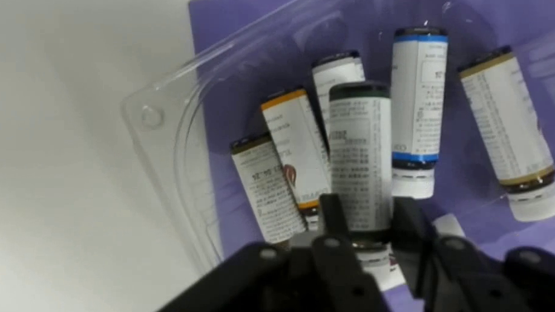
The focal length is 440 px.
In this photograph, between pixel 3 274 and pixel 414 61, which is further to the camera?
pixel 3 274

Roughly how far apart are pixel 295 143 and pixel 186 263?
0.110 metres

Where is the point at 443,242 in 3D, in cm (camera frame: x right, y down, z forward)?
(4.8, 2.5, 12.6)

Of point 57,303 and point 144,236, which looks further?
point 57,303

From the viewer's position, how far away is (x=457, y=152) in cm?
21.9

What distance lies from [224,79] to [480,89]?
0.130 metres

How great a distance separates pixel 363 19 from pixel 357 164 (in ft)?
0.308

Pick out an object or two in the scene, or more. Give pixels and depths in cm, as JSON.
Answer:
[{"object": "orange-banded bottle", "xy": [296, 149], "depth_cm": 21.5}, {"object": "blue-banded bottle", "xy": [419, 100], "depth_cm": 20.0}, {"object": "brown-banded bottle", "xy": [269, 191], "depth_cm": 22.2}, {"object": "purple sheet", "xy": [226, 11], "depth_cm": 24.2}, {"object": "gold-banded bottle", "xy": [509, 122], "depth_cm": 19.2}]

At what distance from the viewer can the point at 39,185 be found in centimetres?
29.1

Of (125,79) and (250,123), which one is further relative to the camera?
(125,79)

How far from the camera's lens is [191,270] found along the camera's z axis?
268 mm

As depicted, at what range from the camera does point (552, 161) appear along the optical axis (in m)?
0.190

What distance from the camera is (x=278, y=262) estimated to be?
11.5cm

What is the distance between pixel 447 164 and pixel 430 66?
0.054 meters

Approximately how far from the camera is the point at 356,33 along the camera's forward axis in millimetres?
225

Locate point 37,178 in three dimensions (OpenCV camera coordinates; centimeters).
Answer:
(-15.5, 1.4, 29.1)

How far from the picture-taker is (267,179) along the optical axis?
0.728 ft

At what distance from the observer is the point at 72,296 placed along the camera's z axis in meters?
0.296
